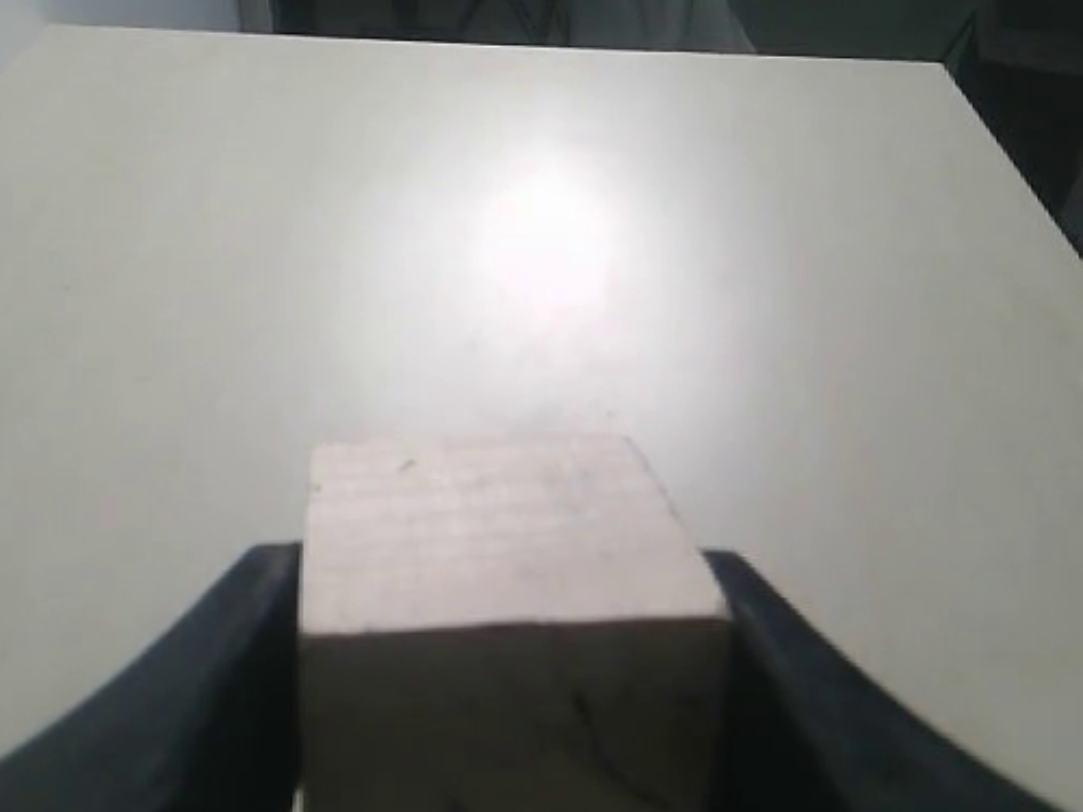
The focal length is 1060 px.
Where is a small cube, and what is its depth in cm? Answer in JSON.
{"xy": [512, 629], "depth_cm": 9.6}
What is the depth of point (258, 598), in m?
0.100
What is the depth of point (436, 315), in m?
0.543
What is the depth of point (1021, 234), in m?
0.628
